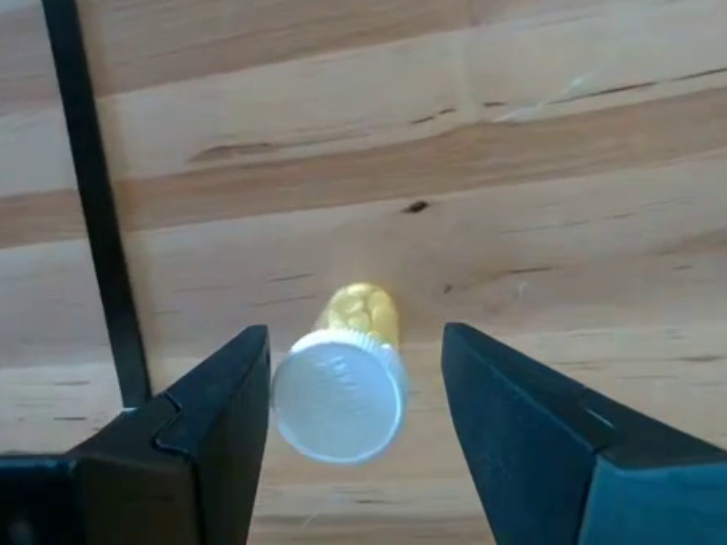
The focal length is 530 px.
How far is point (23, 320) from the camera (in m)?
0.190
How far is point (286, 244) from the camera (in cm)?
16.8
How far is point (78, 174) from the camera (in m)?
0.177
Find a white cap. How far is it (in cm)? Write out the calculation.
Location: (342, 378)
Endpoints: (330, 461), (348, 332)
Size in pixels = √((348 - 330)² + (461 - 332)²) = 130 px
True size ≈ 2.7 cm
Depth = focal length · true size / size in pixels = 530 · 2.7 / 130 = 11.0 cm
